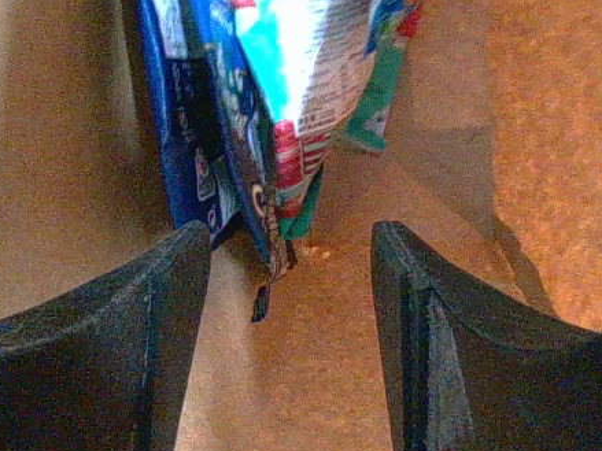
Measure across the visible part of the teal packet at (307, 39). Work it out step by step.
True size ≈ 5.4 cm
Opposite edges: (245, 54), (367, 26)
Size in pixels = √((367 − 245)² + (54 − 26)²) = 125 px
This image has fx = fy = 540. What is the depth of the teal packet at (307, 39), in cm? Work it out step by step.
Depth = focal length × true size ÷ size in pixels = 540 × 5.4 ÷ 125 = 23.3 cm
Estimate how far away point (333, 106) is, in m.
0.243
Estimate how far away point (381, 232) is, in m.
0.143
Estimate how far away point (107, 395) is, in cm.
7.6
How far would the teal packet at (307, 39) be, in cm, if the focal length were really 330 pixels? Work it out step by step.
Depth = focal length × true size ÷ size in pixels = 330 × 5.4 ÷ 125 = 14.3 cm
